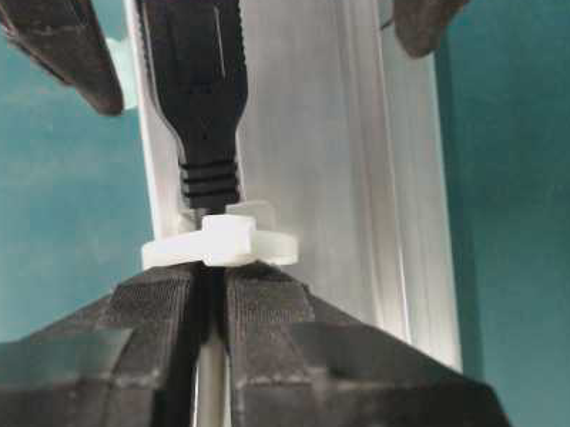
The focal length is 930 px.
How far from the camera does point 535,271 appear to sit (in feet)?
0.72

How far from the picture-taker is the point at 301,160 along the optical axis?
19.3 centimetres

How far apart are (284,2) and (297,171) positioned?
1.35 inches

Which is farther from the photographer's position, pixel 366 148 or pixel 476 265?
pixel 476 265

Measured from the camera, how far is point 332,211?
0.640ft

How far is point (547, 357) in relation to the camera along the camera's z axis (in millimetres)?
221

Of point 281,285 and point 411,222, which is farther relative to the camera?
point 411,222

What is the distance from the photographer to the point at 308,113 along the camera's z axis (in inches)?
7.55

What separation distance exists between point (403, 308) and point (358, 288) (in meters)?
0.01

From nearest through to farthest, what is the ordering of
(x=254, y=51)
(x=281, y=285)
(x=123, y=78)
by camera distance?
1. (x=281, y=285)
2. (x=254, y=51)
3. (x=123, y=78)

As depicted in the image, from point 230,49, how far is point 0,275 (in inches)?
3.72

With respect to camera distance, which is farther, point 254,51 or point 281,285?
point 254,51

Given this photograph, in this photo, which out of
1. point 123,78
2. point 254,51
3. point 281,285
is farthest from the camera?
point 123,78

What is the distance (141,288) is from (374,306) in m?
0.09

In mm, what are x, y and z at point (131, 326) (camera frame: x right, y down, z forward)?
(-17, 13, 105)

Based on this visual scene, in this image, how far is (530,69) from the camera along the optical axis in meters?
0.21

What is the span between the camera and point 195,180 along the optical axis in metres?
0.15

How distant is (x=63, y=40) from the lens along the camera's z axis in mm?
128

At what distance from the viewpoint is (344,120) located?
0.631 feet

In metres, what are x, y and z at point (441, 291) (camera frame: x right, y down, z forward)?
(0.033, 0.017, 0.200)

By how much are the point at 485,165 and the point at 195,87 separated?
0.09 metres

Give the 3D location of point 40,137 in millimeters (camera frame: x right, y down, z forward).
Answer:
(-57, -18, 212)

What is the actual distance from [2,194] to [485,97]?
0.11 meters
